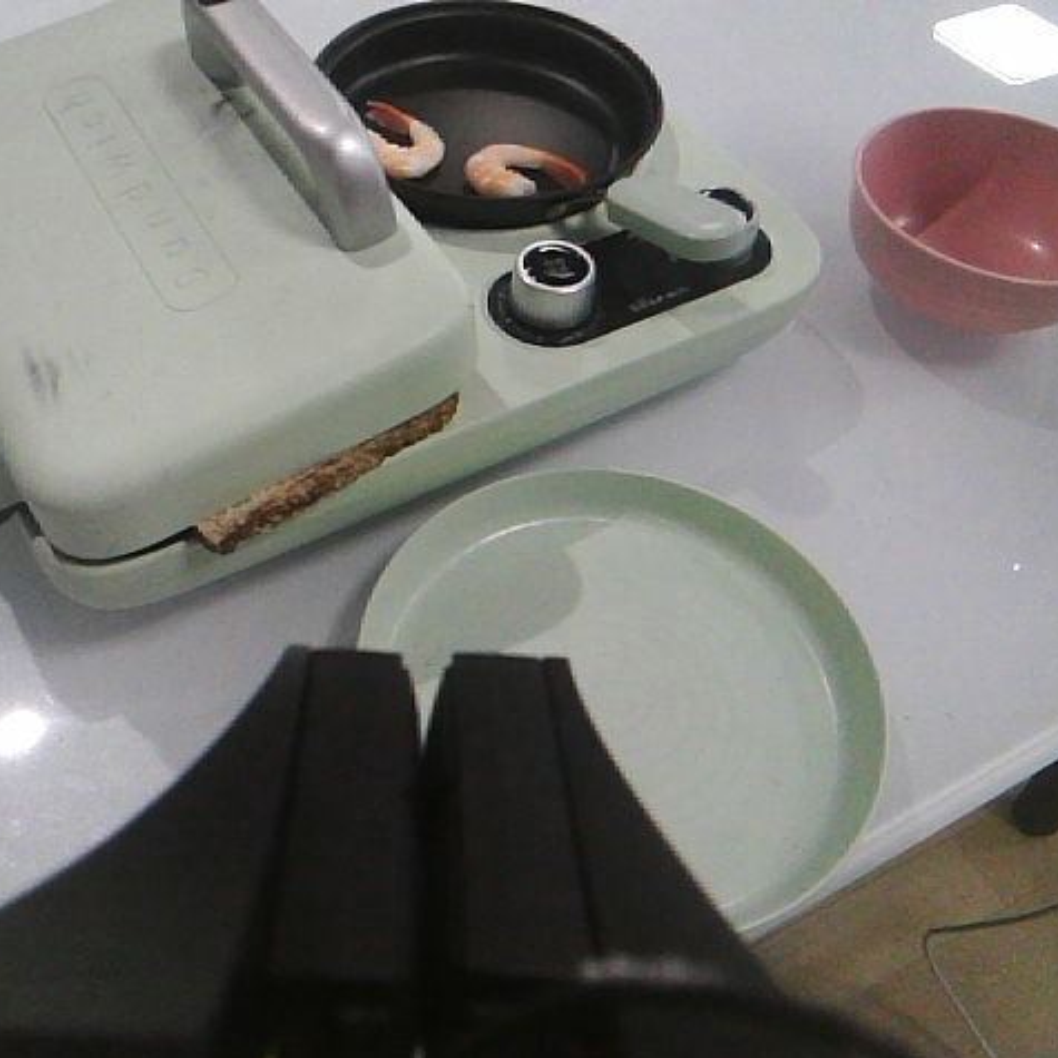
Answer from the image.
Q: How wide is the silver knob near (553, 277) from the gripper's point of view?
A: The silver knob near (553, 277) is roughly 3.2 cm across.
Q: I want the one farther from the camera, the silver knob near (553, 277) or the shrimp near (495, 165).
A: When the silver knob near (553, 277) and the shrimp near (495, 165) are compared by camera distance, the farther is the shrimp.
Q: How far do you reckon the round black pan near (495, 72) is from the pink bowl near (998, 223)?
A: The distance from the round black pan near (495, 72) to the pink bowl near (998, 223) is 26.9 cm.
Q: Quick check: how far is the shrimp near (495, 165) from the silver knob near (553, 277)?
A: The silver knob near (553, 277) lies at a distance from the shrimp near (495, 165) of about 9.6 cm.
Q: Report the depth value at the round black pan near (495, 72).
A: In camera coordinates, the round black pan near (495, 72) has a depth of 56.3 cm.
